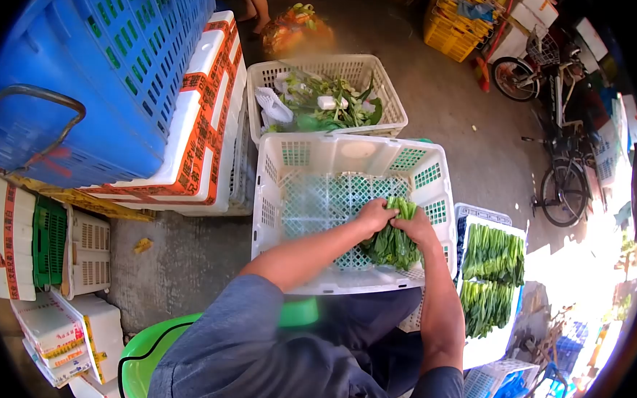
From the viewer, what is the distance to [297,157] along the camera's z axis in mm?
588

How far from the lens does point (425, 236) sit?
45.2cm

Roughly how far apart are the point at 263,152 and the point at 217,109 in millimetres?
196

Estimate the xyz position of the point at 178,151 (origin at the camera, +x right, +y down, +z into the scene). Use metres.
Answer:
(-0.264, -0.089, 0.354)

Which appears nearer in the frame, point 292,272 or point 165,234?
point 292,272

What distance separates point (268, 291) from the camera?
287mm

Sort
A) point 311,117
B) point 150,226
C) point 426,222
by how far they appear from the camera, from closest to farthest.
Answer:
point 426,222 → point 311,117 → point 150,226

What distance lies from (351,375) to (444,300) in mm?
234

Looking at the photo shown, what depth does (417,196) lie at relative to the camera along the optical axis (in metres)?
0.64

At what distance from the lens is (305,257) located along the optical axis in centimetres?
38.7

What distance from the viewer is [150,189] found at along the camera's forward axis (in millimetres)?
359

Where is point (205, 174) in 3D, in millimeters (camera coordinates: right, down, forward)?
(-263, -56, 466)

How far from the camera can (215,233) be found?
36.13 inches

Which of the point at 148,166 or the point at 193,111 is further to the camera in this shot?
the point at 193,111

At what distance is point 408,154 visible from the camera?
57.4cm

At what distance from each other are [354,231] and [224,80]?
535mm

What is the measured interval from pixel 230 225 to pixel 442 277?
0.84 metres

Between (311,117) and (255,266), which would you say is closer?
(255,266)

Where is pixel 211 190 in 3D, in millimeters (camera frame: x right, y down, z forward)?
(-267, -22, 512)

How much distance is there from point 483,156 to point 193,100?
1572 millimetres

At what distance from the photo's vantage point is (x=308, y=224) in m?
0.60

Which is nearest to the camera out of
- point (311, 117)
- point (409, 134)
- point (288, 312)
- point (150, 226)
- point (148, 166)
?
point (148, 166)

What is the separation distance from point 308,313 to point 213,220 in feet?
2.27
